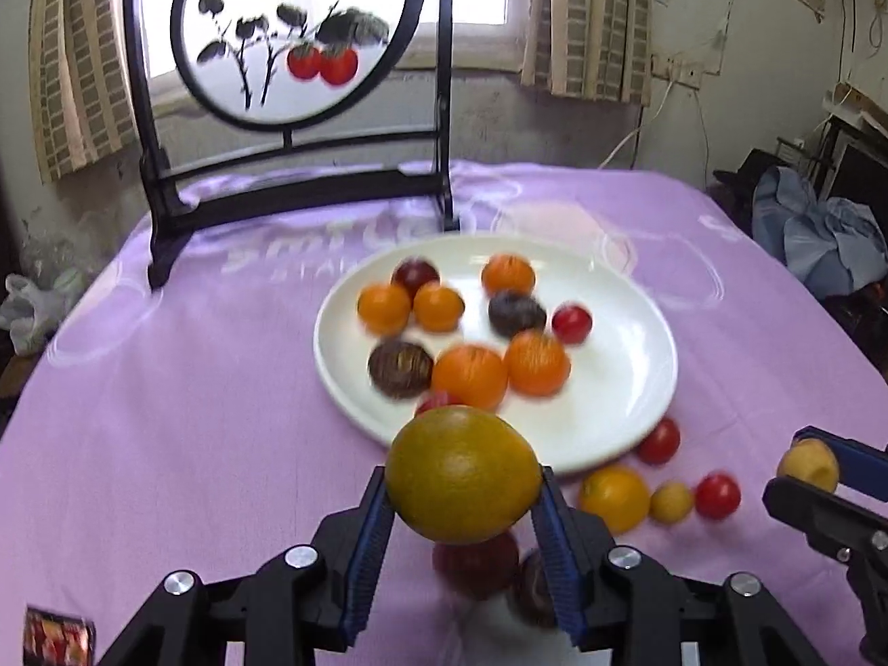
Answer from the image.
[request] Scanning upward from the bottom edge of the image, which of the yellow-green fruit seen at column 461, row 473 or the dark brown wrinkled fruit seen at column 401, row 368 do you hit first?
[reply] The yellow-green fruit
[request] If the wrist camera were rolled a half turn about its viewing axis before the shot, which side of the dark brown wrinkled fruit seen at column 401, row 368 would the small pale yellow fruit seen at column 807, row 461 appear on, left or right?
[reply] Left
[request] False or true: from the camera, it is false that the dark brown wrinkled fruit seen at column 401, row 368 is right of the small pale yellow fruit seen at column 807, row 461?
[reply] True
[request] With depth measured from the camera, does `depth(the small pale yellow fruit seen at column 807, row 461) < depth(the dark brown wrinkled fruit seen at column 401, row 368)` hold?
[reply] Yes
